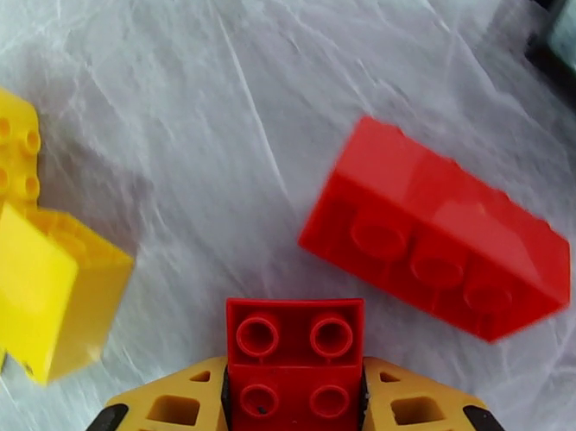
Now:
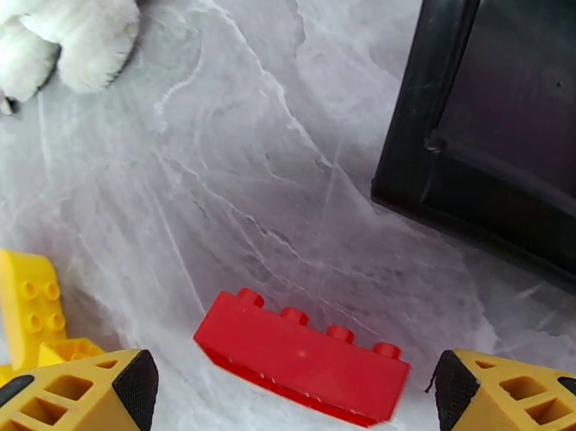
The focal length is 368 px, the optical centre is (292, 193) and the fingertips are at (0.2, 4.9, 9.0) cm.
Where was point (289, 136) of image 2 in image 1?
out of view
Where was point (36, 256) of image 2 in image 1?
[17, 97]
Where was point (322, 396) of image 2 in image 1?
[509, 265]
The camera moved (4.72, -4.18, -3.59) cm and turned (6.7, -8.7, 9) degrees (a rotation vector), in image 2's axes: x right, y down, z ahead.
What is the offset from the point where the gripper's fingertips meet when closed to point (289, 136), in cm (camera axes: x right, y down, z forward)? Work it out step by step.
Same point in image 1: out of view, so can't triangulate
Depth ≈ 14.7 cm
Right of the camera = (x - centre x) * depth / focal length = (289 - 292) * 14.7 / 368 = -0.1 cm
Down from the camera = (y - centre y) * depth / focal length = (136 - 193) * 14.7 / 368 = -2.3 cm
Offset = (right, down, depth) - fingertips = (-0.1, -2.3, 14.7) - (0.2, 4.9, 9.0) = (-0.3, -7.2, 5.7) cm
Between the fingers? no
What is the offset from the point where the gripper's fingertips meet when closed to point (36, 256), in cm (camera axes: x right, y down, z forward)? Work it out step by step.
Same point in image 1: (17, 97)
Lens distortion: too large to triangulate
Depth ≈ 15.4 cm
Right of the camera ≈ -13.5 cm
Down from the camera ≈ 3.3 cm
Offset = (right, down, depth) - fingertips = (-13.5, 3.3, 15.4) - (0.2, 4.9, 9.0) = (-13.7, -1.6, 6.4) cm
Between the fingers? no
